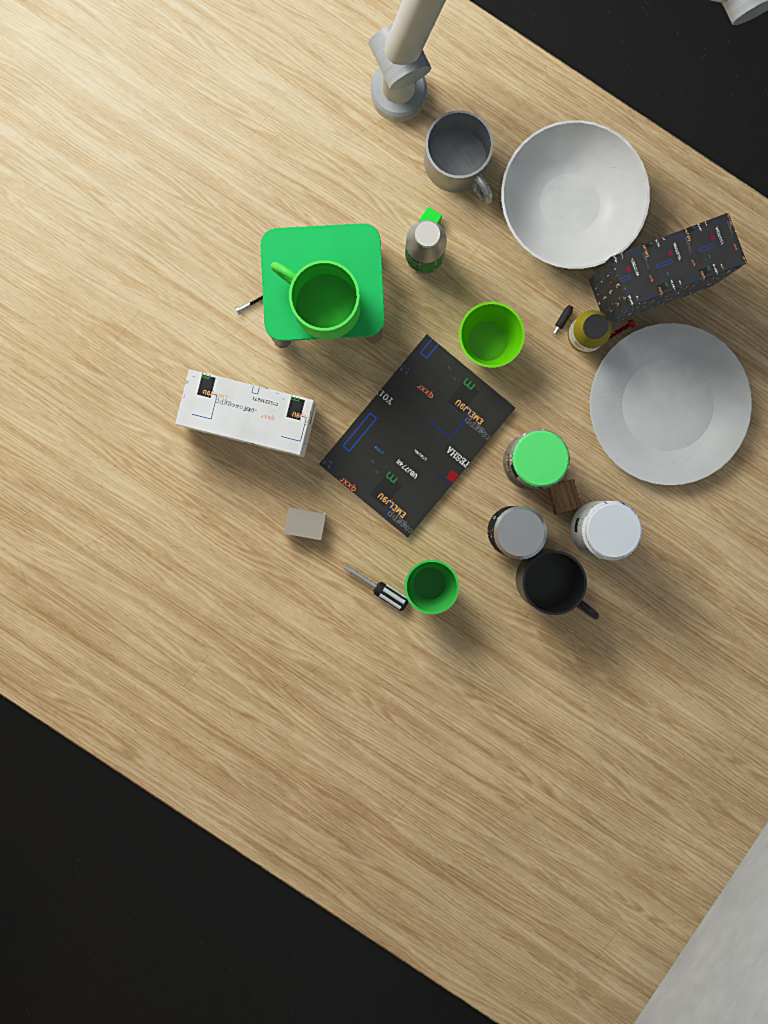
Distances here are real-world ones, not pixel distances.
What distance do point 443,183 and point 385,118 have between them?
0.12 m

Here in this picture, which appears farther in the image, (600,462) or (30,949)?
(30,949)

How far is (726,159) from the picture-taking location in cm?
276.7

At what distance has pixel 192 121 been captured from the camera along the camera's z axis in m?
1.97

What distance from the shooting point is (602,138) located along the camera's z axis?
192.6cm

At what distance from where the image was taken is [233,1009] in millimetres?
2775

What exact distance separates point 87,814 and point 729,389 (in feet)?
4.85

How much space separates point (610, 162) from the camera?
1.95 meters

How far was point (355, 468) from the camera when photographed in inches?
77.15

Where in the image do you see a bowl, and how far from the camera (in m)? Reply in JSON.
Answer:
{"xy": [575, 194], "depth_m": 1.964}

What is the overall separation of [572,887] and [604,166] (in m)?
0.94

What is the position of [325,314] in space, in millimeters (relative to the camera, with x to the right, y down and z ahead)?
(-72, -244, 1857)

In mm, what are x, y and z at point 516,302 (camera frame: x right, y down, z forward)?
(174, -275, 1969)

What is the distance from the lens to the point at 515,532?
1.85 metres

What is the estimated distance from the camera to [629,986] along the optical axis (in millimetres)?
1974

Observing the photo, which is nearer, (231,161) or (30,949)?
(231,161)

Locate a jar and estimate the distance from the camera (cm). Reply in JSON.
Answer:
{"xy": [606, 529], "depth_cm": 182.8}

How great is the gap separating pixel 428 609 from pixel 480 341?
0.36m
